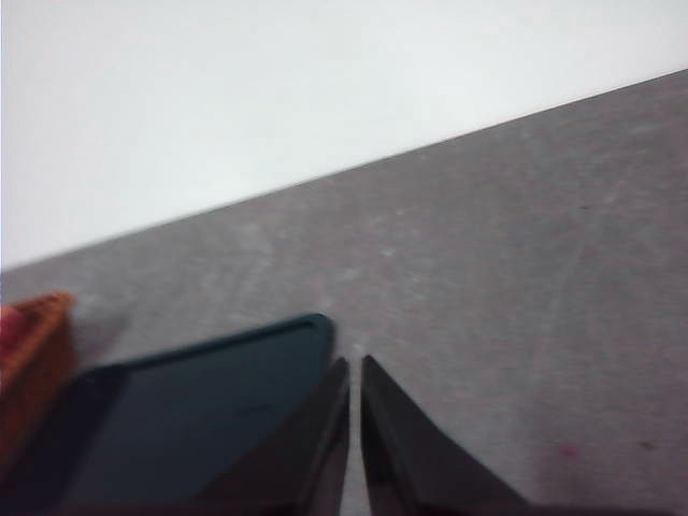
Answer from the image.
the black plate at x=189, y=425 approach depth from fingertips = 19 cm
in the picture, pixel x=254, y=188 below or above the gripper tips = above
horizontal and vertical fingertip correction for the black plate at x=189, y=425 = left 12 cm, then down 18 cm
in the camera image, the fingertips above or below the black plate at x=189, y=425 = above
